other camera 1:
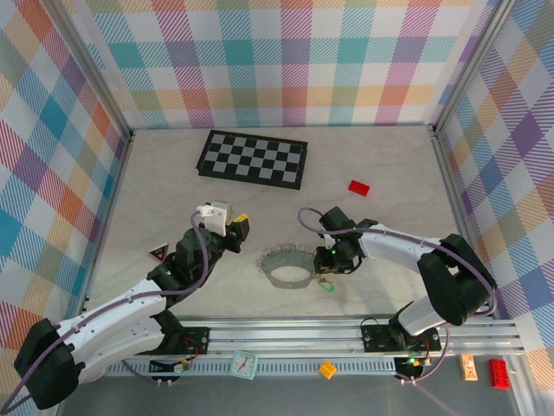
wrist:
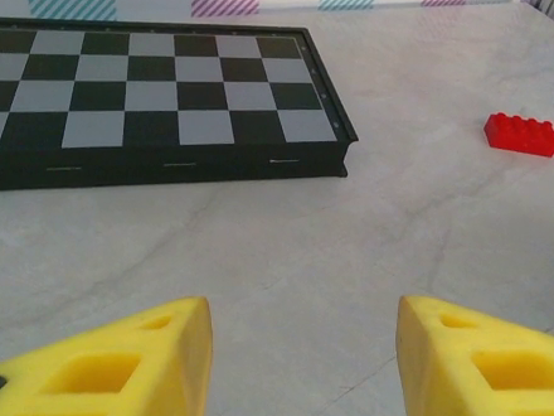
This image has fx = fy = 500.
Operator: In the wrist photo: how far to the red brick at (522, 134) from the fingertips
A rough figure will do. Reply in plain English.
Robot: Looks like 44 cm.
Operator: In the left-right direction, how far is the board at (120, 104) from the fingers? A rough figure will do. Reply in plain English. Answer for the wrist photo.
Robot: Close to 14 cm to the left.
